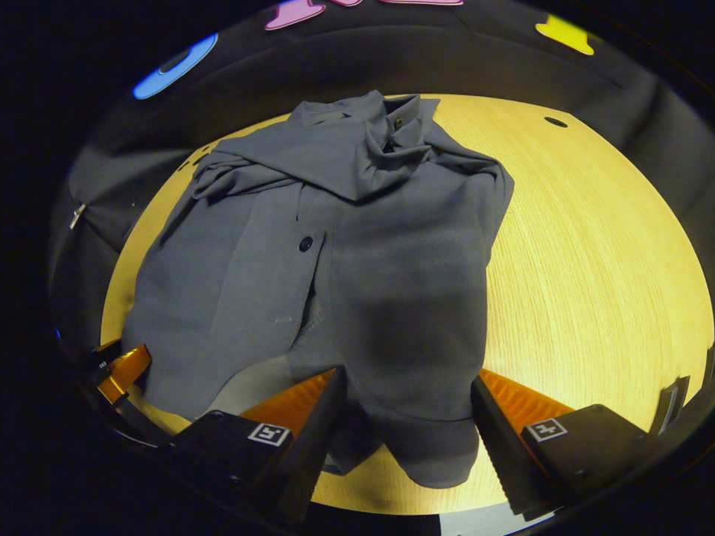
the spot at (395, 310) distance from lens:
0.145 meters
camera depth of the spot at (229, 208):
0.277 meters
est. distance the spot at (529, 358) to the spot at (229, 208):
0.365 meters
depth reading for the spot at (256, 225):
0.236 meters
depth at the spot at (529, 358):
0.120 meters
viewer distance to the spot at (240, 298):
0.191 meters
